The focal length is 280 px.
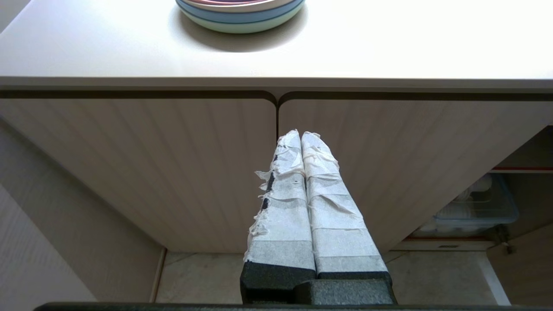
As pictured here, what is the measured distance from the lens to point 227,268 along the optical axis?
3.642 feet

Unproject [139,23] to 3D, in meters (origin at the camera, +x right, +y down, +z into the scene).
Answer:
(-0.203, -0.201, 0.415)

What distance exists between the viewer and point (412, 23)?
419mm

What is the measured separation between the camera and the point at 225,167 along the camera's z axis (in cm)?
53.6

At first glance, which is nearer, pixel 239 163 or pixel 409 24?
pixel 409 24

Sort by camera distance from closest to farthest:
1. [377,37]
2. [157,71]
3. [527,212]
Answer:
[157,71]
[377,37]
[527,212]

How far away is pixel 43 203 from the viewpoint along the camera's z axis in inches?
21.93

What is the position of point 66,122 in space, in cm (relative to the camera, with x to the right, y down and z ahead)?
(-32.2, -5.5, 42.9)

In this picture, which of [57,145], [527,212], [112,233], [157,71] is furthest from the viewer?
[527,212]

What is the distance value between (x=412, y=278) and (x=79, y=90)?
1204mm

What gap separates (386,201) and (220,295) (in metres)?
0.736

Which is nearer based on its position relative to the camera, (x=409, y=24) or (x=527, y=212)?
(x=409, y=24)

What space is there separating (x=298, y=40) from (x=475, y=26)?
0.270 m

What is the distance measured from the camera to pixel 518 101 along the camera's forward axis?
0.380 m

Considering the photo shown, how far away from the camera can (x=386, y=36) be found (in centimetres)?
40.0

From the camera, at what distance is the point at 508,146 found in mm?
470

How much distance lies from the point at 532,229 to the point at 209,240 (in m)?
1.054

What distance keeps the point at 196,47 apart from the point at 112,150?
248 millimetres

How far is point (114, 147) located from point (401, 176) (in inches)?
21.30

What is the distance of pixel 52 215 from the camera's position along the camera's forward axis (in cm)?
57.9

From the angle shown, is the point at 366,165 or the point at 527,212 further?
the point at 527,212

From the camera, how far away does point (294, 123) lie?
1.389ft

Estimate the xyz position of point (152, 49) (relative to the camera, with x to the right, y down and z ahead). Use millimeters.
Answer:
(-168, -148, 381)
